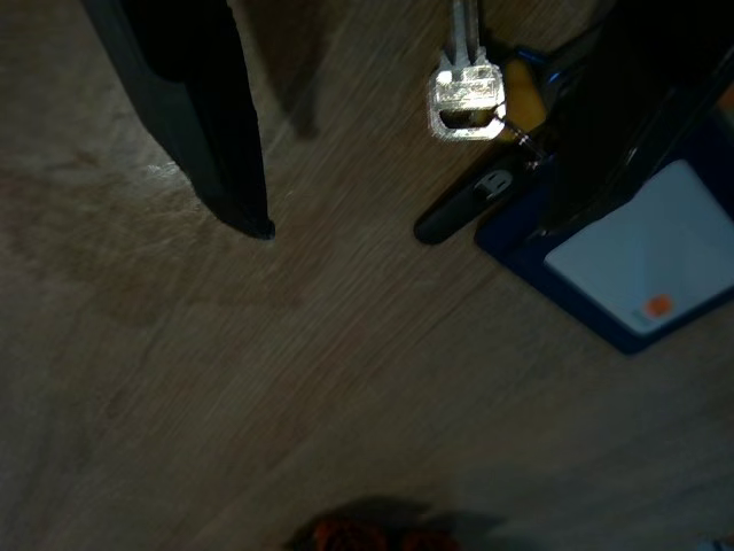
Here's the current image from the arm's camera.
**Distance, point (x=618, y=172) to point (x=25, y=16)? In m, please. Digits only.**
0.129

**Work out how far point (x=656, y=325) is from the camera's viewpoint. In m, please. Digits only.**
0.194

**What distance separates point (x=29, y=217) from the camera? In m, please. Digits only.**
0.138

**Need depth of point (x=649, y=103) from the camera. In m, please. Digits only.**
0.067

